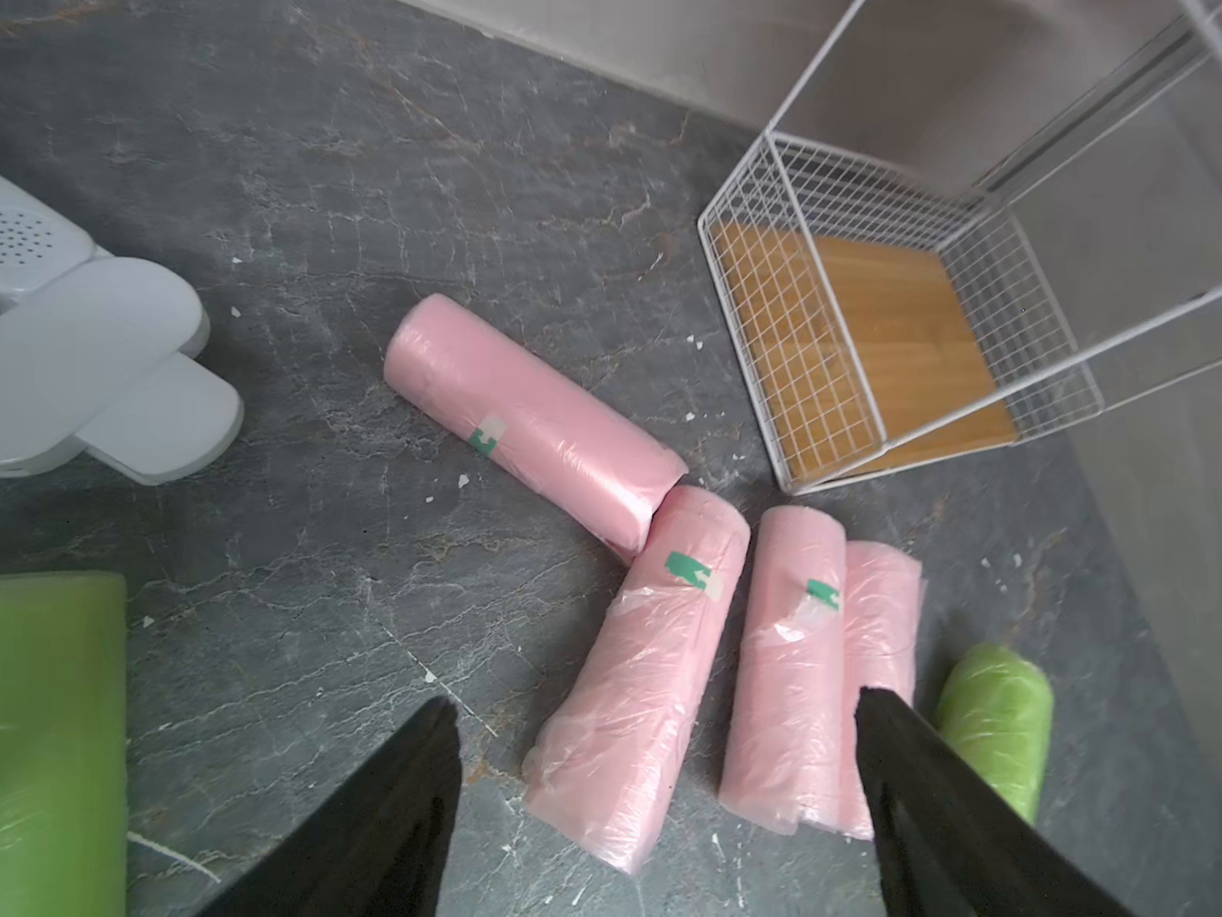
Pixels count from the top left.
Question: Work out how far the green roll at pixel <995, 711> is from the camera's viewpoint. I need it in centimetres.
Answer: ~29.3 centimetres

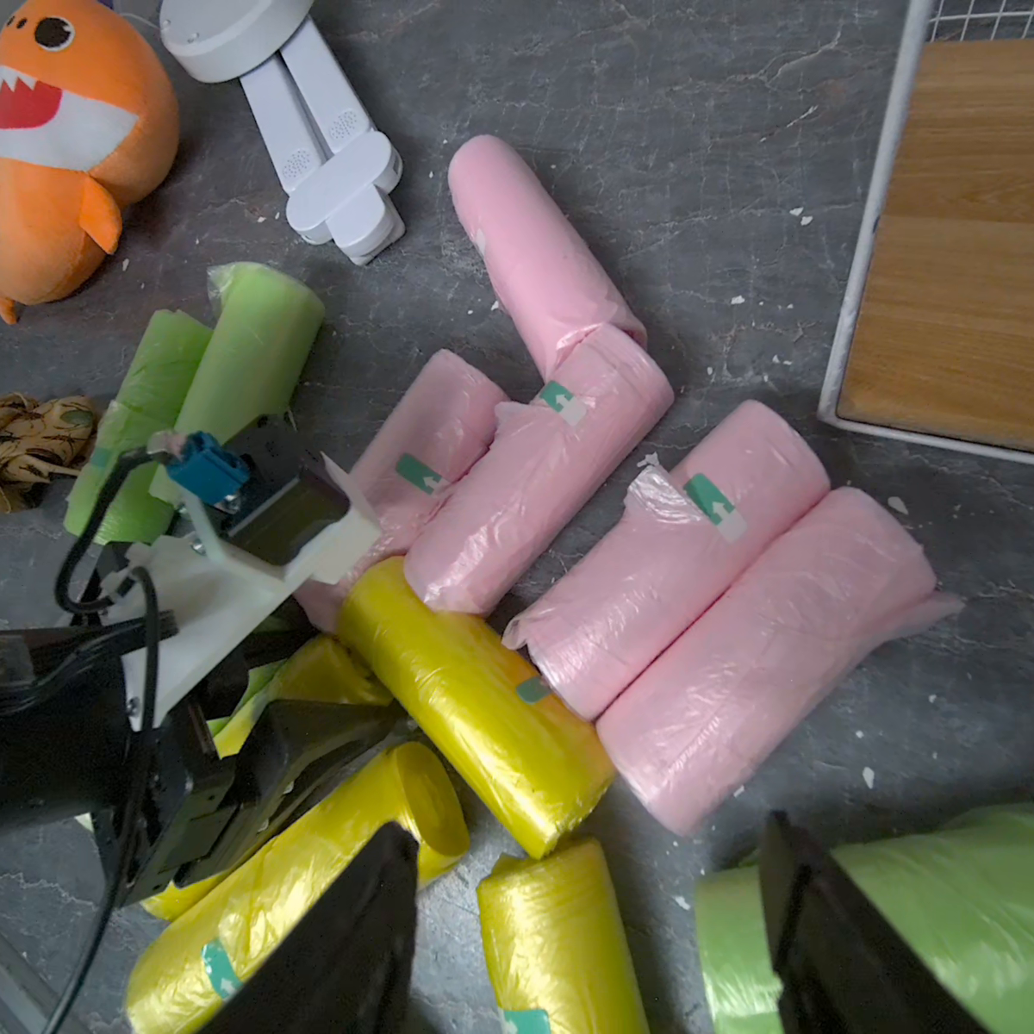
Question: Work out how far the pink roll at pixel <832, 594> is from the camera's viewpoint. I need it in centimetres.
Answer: ~20.3 centimetres

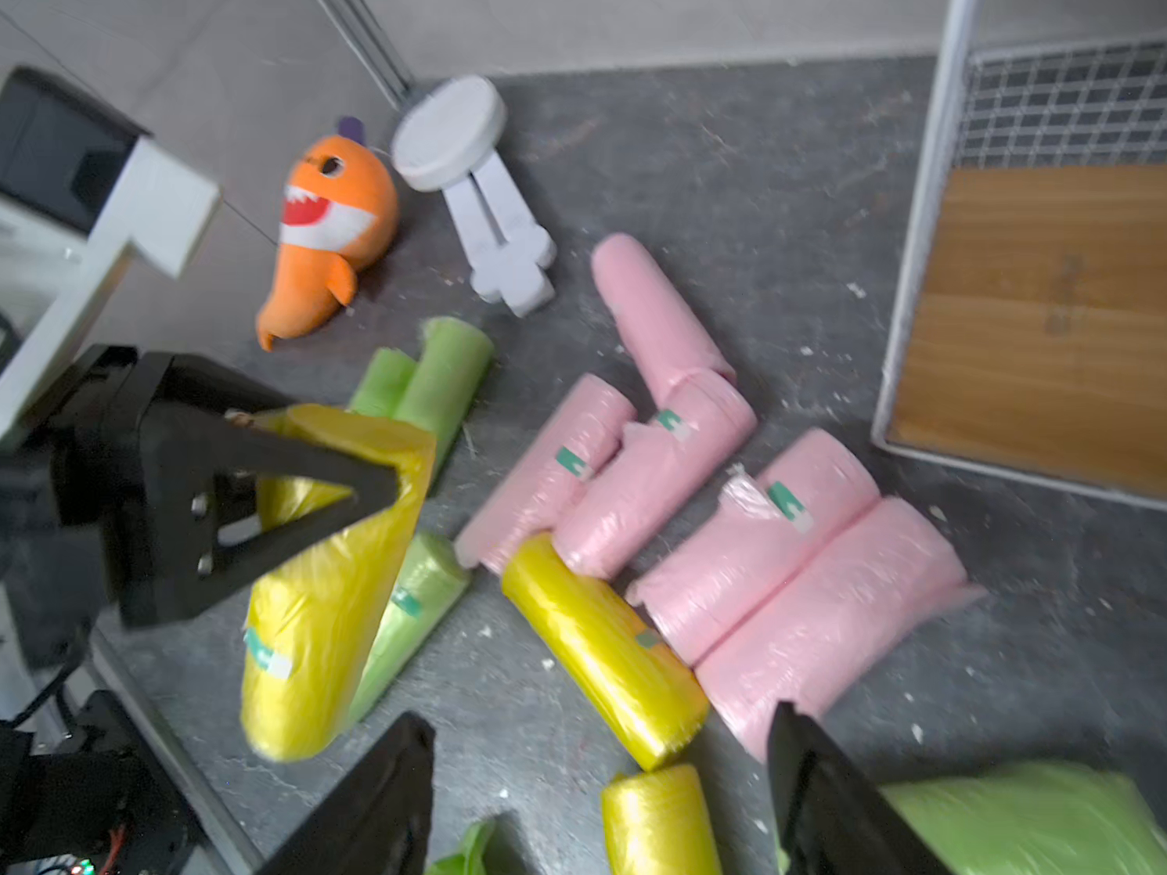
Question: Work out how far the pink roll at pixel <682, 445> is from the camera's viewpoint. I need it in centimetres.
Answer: ~30.7 centimetres

